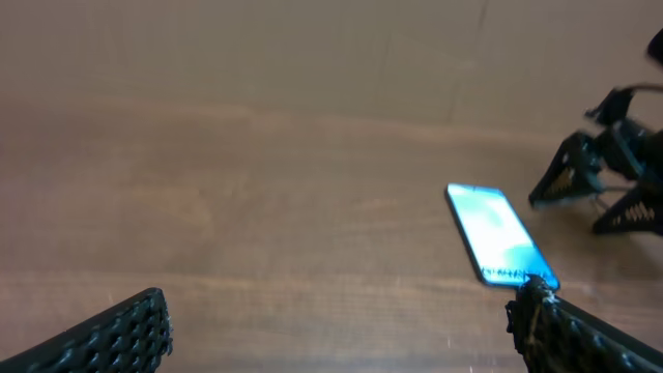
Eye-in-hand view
Is the phone seen at [505, 254] within a radius of 12 cm around the gripper fingertips? Yes or no?
no

